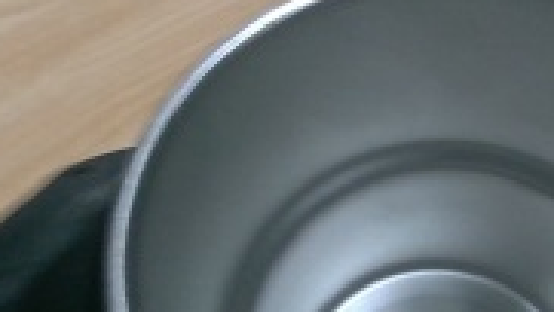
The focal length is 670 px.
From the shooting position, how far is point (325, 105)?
8.9 cm

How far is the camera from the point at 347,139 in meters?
0.094

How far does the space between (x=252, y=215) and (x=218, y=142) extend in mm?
14

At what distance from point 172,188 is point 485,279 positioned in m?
0.058

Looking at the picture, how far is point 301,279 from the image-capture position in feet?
0.335

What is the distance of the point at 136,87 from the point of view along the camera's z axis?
0.874ft

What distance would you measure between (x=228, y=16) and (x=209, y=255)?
20.8 centimetres

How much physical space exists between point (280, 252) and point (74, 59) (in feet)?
0.676

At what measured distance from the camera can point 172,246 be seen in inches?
3.10

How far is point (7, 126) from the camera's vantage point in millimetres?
265

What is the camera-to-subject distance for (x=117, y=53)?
0.279 meters

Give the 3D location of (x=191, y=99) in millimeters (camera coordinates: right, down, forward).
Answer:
(-9, -6, 76)

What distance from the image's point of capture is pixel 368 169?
0.098 metres

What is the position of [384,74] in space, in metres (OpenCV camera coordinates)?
(0.015, -0.011, 0.089)

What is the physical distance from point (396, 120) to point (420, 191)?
14 millimetres

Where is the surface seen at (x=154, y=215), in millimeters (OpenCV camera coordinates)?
(-13, 7, 75)

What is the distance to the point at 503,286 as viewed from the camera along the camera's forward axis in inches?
4.21

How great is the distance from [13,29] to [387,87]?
0.801ft
